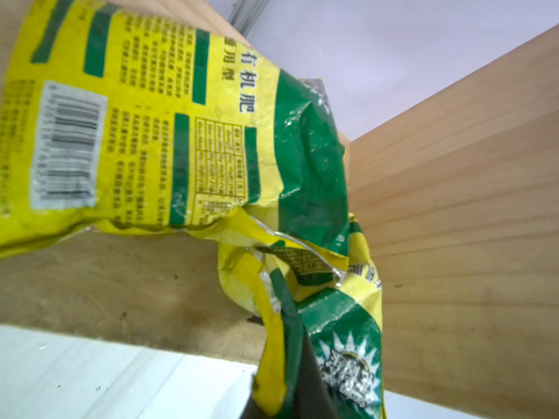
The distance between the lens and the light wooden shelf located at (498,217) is 12 cm.
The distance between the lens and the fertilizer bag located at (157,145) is 9 cm.
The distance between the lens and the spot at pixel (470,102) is 16 cm.
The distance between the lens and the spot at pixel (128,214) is 8 cm.
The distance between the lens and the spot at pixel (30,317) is 8 cm.
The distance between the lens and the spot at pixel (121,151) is 8 cm.
